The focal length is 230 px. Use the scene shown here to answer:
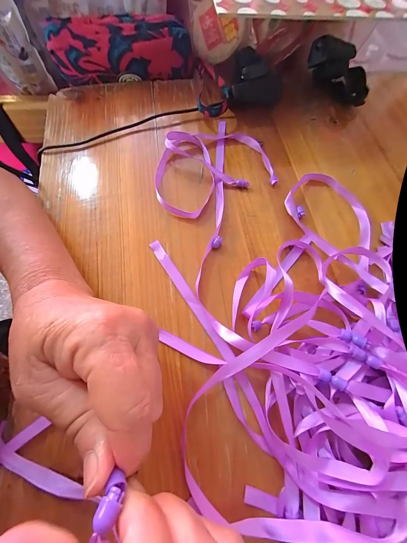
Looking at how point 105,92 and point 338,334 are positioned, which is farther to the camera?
point 105,92

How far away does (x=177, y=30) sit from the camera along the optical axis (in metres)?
0.303

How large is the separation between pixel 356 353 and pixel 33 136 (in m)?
0.555

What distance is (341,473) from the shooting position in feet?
0.486

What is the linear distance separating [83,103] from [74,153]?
91 mm

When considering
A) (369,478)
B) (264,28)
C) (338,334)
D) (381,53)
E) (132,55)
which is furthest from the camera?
(381,53)

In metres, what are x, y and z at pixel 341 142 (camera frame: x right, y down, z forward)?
(0.189, -0.176, 0.314)

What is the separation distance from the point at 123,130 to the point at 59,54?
122mm

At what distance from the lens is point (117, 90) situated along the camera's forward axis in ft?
1.079

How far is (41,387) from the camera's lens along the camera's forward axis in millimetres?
108

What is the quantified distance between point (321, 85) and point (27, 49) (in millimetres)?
436

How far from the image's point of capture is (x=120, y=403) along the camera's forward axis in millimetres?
95

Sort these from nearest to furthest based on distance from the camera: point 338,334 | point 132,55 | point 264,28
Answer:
point 338,334
point 132,55
point 264,28

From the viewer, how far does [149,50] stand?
0.996ft

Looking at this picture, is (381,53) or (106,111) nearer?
(106,111)

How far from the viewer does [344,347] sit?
180 millimetres

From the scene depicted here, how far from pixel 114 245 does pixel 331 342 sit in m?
0.220

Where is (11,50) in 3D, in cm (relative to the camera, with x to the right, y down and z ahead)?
(-27.2, -31.3, 32.6)

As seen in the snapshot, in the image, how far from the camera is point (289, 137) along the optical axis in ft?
1.059

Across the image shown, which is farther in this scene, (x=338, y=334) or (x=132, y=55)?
(x=132, y=55)

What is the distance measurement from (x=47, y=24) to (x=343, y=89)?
1.304ft

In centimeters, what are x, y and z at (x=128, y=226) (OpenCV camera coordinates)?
(-8.1, -4.8, 24.7)

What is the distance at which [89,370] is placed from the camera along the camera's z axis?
0.100m
